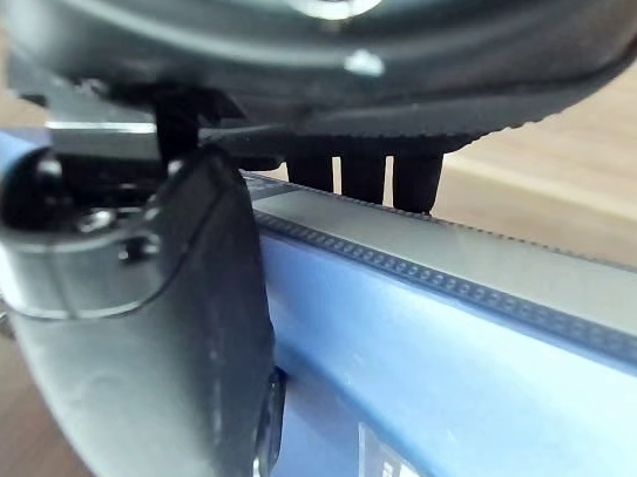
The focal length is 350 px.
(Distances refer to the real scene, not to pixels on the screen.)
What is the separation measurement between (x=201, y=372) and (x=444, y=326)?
0.135 ft

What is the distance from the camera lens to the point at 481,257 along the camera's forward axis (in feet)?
0.210

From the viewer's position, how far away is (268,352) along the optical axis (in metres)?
0.076

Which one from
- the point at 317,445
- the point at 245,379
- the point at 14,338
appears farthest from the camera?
the point at 14,338

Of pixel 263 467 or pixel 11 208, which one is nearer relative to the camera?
pixel 11 208

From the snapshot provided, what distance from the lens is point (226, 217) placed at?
6.1 cm

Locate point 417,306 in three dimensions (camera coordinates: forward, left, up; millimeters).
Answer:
(61, -17, -12)

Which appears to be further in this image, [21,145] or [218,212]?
[21,145]

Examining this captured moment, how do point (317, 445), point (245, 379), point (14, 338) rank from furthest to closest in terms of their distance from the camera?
point (14, 338), point (317, 445), point (245, 379)

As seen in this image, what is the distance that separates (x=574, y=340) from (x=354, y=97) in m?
0.046

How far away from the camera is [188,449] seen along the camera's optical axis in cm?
6.1

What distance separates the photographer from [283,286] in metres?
0.078

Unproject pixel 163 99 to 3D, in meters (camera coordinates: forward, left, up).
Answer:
(0.052, 0.023, 0.020)

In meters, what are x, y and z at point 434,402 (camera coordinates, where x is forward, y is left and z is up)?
(0.066, -0.021, -0.030)

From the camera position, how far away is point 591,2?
0.042 m

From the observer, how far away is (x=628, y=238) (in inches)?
13.54

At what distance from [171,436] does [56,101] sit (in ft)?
0.183

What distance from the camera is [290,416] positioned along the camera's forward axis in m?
0.098

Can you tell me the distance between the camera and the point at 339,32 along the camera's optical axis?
4.5 cm

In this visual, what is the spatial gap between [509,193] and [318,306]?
364mm

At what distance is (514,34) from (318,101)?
0.026 meters

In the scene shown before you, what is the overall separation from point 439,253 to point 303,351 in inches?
1.51
